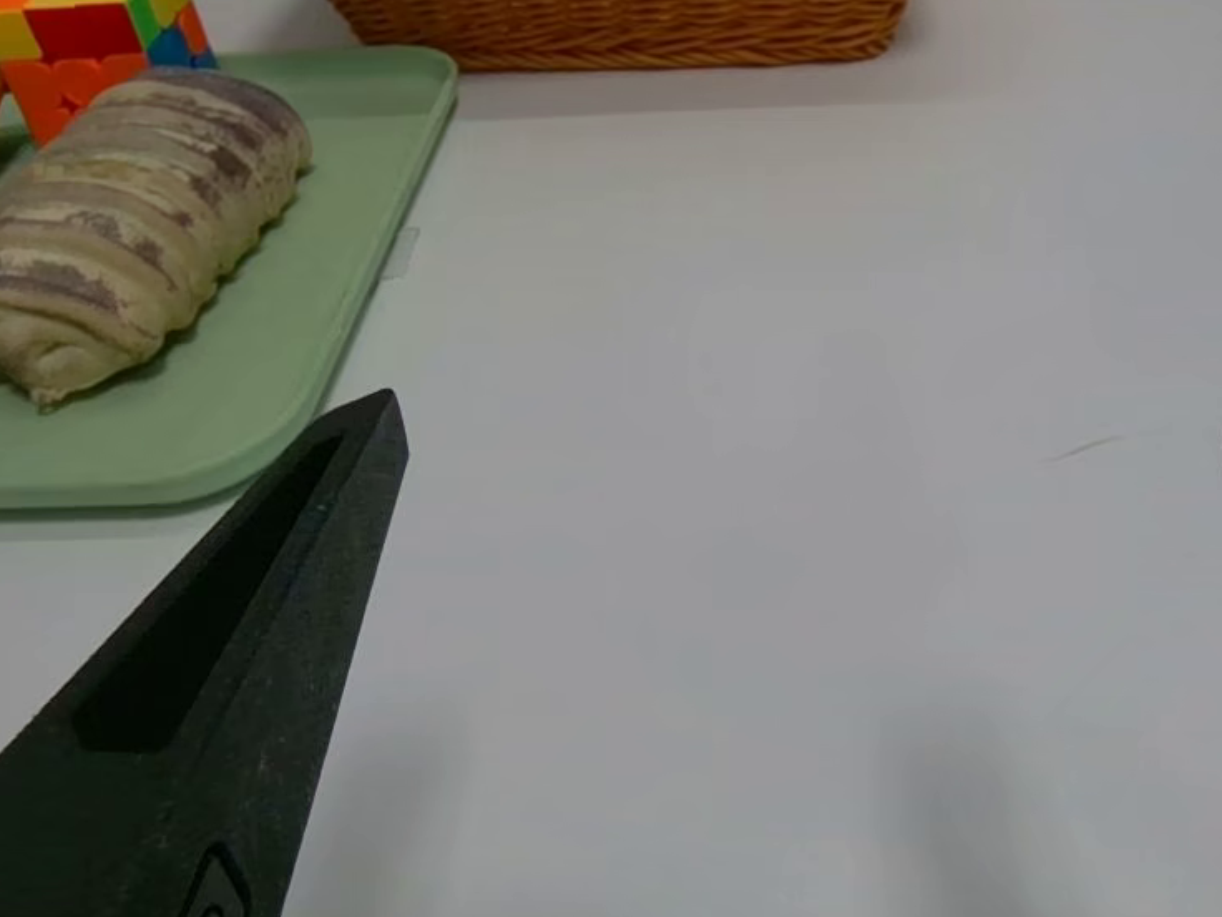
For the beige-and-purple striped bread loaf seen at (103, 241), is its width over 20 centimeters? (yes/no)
No

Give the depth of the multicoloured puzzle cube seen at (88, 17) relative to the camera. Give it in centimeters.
37.6 centimeters.

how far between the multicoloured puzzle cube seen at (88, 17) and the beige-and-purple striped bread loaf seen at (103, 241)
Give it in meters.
Estimated: 0.142 meters.

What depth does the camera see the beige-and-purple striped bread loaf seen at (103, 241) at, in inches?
Somewhere near 11.4 inches.

